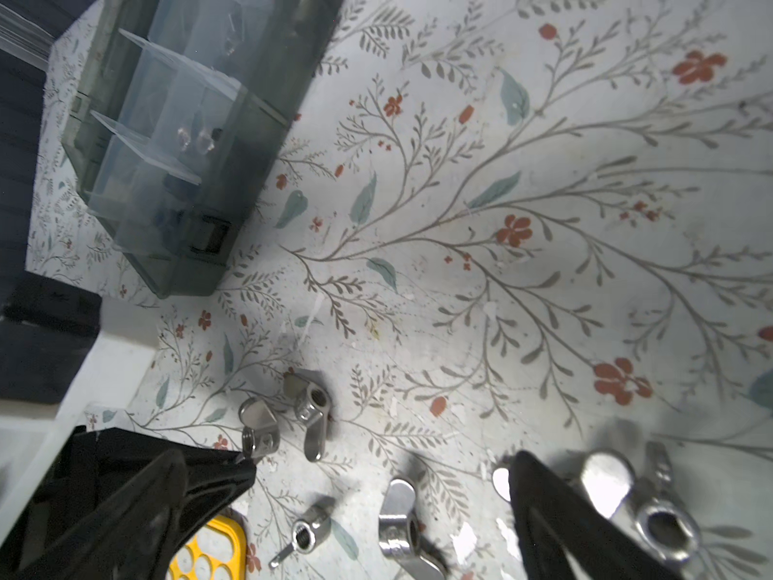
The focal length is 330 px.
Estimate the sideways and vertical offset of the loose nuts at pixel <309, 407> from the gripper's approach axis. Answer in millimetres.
It's 21 millimetres left and 64 millimetres down.
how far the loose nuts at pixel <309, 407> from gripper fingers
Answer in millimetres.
106 millimetres from the fingertips.
